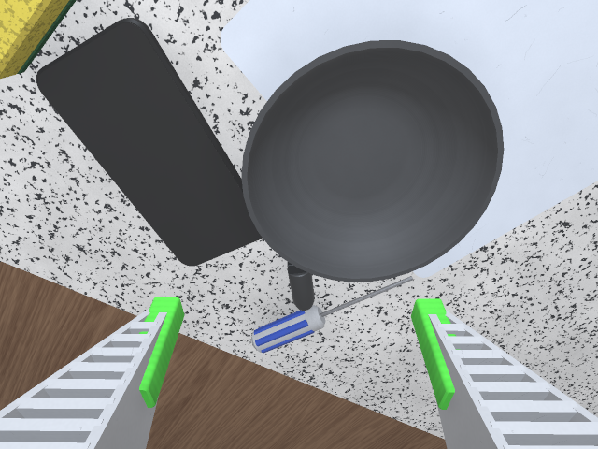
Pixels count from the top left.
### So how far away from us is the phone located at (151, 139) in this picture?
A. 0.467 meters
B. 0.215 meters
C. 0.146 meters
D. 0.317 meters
B.

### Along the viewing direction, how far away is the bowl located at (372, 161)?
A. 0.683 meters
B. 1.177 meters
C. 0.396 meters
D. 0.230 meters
D.

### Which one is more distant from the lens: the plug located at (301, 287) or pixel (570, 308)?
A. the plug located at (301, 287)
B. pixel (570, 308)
B.

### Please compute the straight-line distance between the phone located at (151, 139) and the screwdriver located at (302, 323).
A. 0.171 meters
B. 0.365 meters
A.

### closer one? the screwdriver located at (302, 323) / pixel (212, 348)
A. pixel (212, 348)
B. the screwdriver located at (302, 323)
B.

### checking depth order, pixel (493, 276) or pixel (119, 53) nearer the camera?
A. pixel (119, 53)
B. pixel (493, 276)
A.

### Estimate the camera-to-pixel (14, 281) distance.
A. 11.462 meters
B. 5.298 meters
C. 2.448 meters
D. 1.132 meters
D.

